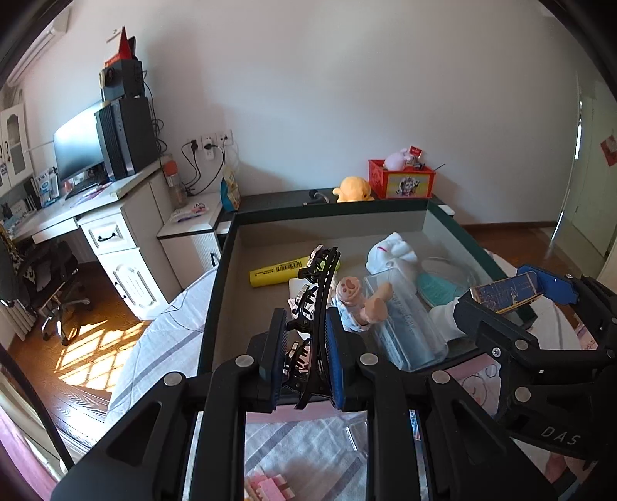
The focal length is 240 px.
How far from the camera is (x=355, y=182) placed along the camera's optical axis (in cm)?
103.4

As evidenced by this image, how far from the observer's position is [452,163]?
126.0cm

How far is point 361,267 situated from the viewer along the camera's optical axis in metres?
0.28

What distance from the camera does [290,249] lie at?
1.039 feet

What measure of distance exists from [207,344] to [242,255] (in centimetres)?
15.7

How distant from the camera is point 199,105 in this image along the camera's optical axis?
0.96m

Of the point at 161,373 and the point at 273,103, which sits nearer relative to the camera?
the point at 161,373

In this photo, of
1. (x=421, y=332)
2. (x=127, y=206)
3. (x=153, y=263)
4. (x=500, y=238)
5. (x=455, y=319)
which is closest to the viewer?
(x=455, y=319)

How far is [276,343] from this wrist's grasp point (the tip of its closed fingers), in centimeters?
4.5

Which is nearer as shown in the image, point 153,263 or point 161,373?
point 161,373

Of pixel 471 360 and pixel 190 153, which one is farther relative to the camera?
pixel 190 153

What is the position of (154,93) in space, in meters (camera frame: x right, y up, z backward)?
(-0.794, 0.857, -0.865)

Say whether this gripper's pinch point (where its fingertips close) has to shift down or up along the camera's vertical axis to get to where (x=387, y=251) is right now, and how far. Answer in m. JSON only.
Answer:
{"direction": "up", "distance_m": 0.037}

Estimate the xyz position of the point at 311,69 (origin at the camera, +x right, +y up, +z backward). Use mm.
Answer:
(40, 919, -922)

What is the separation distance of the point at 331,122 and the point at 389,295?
1.19m

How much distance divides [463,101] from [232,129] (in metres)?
1.41

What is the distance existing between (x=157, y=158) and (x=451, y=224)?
1.29m

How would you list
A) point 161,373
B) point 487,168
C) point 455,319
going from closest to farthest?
point 455,319, point 161,373, point 487,168

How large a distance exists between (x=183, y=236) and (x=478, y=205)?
1.99 m

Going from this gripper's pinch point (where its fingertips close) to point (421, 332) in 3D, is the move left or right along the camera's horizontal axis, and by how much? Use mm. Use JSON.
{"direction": "right", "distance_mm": 82}

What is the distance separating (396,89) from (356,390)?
55.54 inches

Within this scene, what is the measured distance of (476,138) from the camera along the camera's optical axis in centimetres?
114.8

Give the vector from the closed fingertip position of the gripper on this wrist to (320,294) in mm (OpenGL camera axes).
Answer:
(9, 14, 8)

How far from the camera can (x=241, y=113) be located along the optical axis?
1.03 metres

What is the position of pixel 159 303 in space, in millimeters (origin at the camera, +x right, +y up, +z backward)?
(-714, -246, -1007)

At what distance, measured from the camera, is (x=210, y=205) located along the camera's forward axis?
109.9 cm

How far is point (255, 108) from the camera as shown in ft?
3.34
